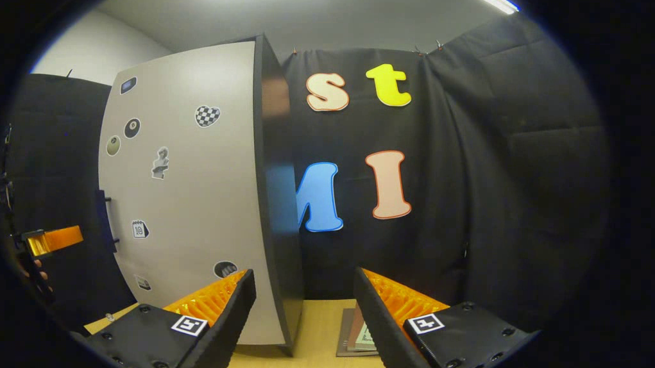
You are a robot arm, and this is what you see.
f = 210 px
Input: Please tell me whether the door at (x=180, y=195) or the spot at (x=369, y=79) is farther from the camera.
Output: The spot at (x=369, y=79).
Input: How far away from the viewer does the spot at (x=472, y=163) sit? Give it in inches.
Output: 25.2 in.
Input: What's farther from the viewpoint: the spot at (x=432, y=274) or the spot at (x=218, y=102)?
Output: The spot at (x=432, y=274).
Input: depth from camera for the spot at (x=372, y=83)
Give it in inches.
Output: 32.9 in.
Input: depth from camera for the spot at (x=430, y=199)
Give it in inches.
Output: 30.4 in.
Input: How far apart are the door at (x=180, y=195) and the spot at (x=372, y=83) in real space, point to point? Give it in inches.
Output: 35.8 in.
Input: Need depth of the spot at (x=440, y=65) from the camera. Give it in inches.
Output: 28.5 in.
